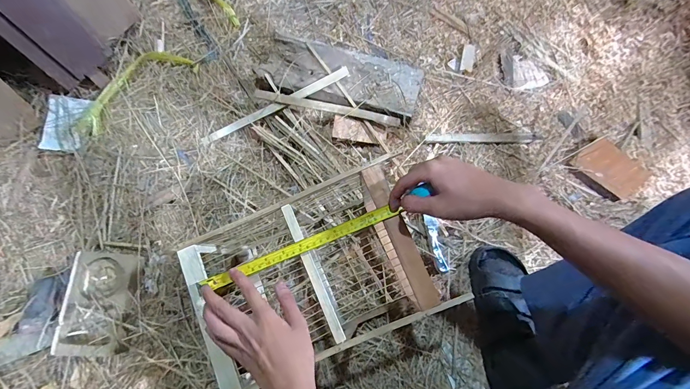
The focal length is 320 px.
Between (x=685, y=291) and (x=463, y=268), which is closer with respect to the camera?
(x=685, y=291)

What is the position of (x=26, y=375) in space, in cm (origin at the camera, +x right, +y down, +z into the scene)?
(-61.2, 34.7, 61.9)

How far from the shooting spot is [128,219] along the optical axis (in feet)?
2.306

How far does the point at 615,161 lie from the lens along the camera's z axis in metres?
0.678

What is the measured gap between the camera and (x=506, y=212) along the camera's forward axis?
33.0 centimetres

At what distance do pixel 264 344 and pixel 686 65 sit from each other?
3.442 feet

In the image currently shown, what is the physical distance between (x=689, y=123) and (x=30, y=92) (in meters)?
1.503

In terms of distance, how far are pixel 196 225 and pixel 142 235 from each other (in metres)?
0.118

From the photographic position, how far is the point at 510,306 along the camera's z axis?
58.3cm

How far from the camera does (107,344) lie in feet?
2.022

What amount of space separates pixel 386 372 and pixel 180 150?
643 millimetres

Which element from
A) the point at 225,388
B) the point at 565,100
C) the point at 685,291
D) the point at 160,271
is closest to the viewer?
the point at 685,291

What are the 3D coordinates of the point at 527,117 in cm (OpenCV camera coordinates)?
(42.4, -17.8, 74.9)

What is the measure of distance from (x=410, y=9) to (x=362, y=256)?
624mm

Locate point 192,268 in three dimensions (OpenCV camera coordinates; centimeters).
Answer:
(-21.1, 10.3, 44.8)

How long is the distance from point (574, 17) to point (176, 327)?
113.7 cm

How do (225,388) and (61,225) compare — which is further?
(61,225)

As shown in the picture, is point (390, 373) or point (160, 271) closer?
point (390, 373)

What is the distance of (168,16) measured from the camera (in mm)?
799

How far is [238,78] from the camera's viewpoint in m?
0.768

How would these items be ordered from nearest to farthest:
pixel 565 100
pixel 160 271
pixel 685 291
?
pixel 685 291 < pixel 160 271 < pixel 565 100

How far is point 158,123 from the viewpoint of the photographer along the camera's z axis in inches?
29.67

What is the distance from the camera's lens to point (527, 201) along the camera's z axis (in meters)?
0.325
